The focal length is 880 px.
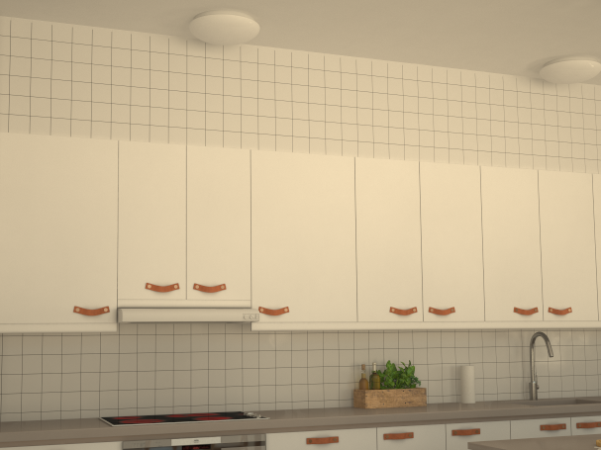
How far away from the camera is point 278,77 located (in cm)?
479

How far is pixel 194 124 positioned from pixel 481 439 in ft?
7.45

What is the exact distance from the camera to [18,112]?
4297 mm

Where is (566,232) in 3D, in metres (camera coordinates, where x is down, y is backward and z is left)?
(0.05, -5.30, -1.62)

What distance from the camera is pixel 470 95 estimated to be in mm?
5196

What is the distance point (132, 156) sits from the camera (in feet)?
14.6

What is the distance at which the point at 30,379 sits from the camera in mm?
4460

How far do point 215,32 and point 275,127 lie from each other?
0.66 metres

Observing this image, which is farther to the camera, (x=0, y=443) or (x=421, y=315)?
(x=421, y=315)

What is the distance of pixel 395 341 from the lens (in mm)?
5177

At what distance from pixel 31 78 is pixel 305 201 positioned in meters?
1.51

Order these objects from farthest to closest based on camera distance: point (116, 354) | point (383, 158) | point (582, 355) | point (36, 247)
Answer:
point (582, 355), point (383, 158), point (116, 354), point (36, 247)

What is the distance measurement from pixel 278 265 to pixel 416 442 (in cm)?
118

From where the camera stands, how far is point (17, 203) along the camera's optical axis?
423cm

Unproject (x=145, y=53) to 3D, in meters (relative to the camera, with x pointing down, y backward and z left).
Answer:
(-0.87, -4.55, 0.79)

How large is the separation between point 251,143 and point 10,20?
1324 mm

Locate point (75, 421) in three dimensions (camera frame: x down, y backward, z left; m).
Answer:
(0.97, -4.32, 1.11)

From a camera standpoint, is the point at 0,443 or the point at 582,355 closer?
the point at 0,443

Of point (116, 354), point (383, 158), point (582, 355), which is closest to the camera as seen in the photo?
point (116, 354)

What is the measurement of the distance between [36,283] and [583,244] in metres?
3.20

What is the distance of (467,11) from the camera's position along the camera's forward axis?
14.1 ft

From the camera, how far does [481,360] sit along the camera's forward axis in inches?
211
